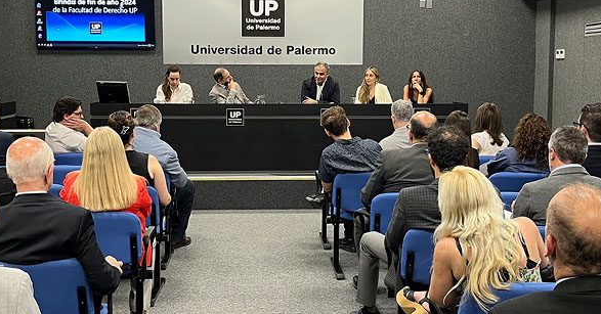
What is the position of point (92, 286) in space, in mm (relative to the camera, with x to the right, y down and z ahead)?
(-839, 525, 3058)

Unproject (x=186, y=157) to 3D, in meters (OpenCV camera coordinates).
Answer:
(-1.23, 0.00, 8.19)

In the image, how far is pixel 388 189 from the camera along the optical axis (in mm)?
4766

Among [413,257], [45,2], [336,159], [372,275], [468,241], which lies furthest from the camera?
[45,2]

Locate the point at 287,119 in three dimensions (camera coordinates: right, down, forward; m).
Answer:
(-0.14, -0.41, 8.21)

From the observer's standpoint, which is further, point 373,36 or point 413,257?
point 373,36

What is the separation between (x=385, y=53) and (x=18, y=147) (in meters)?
8.77

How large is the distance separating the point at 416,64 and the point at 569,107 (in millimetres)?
2305

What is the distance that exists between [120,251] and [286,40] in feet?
24.7

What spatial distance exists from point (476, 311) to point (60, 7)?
930cm

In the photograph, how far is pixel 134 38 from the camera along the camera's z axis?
35.8 feet

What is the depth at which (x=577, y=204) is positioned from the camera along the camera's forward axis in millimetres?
1798

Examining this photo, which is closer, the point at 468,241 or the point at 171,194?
the point at 468,241

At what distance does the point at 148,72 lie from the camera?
11111 millimetres

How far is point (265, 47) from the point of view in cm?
1109

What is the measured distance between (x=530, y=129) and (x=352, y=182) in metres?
1.30

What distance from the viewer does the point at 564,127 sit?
12.9 ft

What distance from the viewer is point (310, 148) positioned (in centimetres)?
826

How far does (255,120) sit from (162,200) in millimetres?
3176

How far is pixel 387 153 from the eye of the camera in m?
4.78

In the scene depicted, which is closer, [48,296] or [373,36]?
[48,296]

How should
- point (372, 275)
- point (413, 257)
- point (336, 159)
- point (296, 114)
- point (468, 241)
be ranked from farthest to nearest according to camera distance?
1. point (296, 114)
2. point (336, 159)
3. point (372, 275)
4. point (413, 257)
5. point (468, 241)

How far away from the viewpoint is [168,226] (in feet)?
18.3
